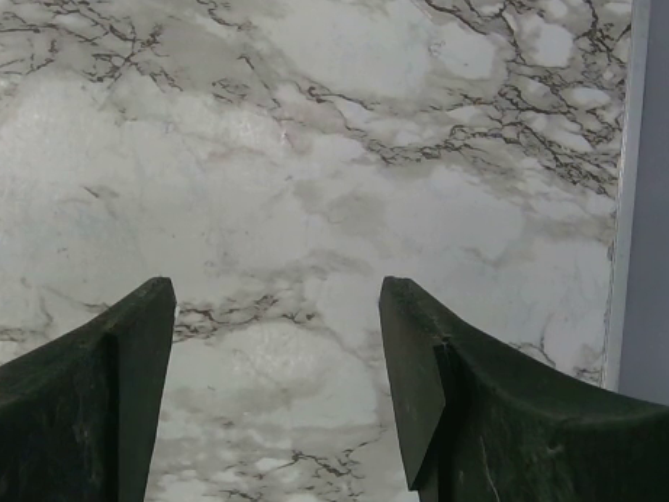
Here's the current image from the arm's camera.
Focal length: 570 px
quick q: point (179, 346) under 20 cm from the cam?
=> no
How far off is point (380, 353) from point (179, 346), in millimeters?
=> They're about 93 mm apart.
